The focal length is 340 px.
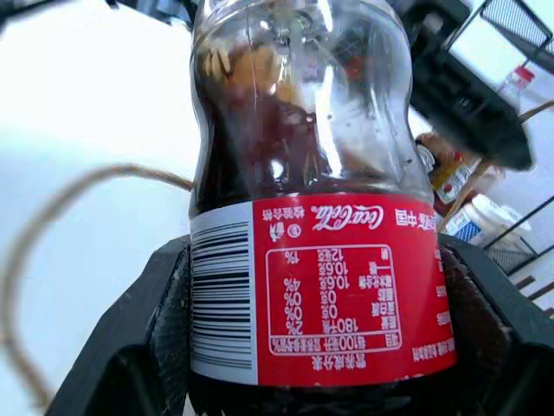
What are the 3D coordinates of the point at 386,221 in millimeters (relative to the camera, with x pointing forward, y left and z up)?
(65, -22, -3)

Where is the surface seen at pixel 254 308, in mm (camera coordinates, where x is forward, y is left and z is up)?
(62, 3, -18)

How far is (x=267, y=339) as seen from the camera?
0.199 feet

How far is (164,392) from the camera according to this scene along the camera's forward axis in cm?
6.4

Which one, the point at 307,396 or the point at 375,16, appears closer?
the point at 307,396

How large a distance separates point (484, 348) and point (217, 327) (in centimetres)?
5.0

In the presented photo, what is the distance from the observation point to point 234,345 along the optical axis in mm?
63

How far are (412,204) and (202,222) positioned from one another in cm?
4.4

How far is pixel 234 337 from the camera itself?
0.06 metres

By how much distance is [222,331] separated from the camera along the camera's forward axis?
65 mm

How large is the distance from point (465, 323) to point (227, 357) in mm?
48

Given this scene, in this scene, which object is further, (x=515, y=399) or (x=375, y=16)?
(x=375, y=16)

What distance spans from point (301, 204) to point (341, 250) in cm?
1.1

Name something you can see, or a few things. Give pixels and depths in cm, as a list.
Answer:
- bottle (319, 198): 6.3 cm

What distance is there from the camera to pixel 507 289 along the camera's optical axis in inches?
2.60

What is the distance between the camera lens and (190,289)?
7.7 cm

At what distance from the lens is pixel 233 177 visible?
7.1cm
